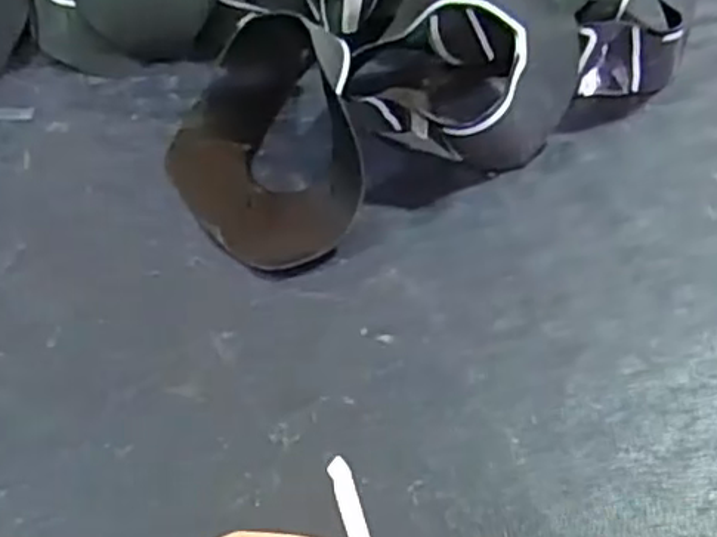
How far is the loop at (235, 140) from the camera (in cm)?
62.6
